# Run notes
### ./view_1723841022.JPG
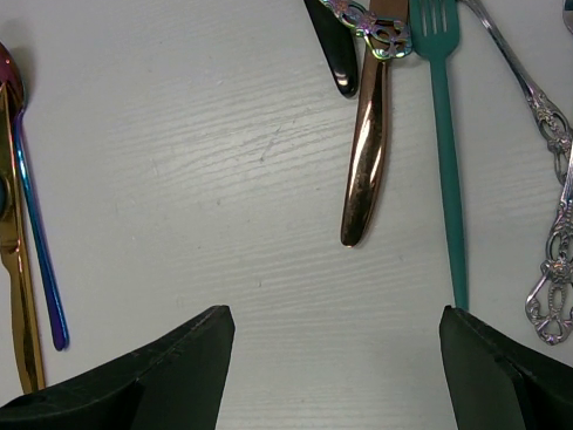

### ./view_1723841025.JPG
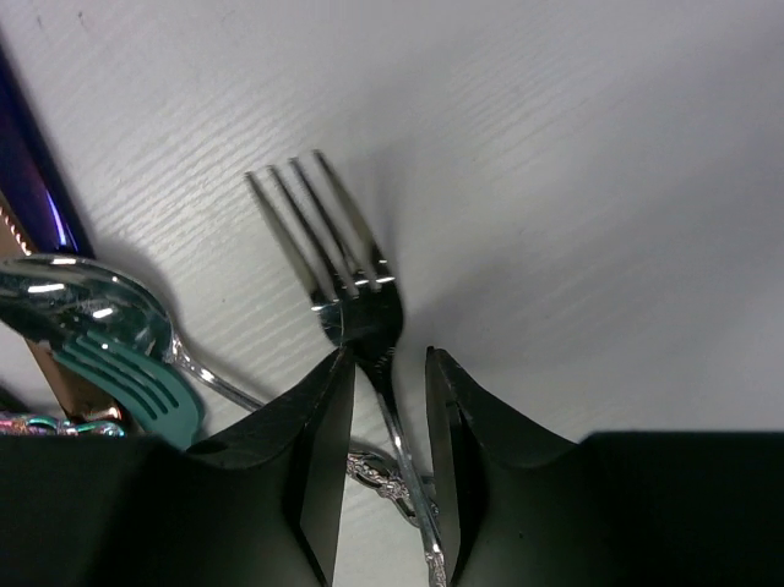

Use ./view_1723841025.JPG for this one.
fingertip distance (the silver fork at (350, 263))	3.2 cm
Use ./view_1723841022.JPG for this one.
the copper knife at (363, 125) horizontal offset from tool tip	right: 1.4 cm
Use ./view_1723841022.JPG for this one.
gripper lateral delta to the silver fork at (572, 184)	right: 10.6 cm
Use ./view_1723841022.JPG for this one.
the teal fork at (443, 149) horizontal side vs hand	right
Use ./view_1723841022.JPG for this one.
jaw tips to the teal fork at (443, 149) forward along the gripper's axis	9.7 cm
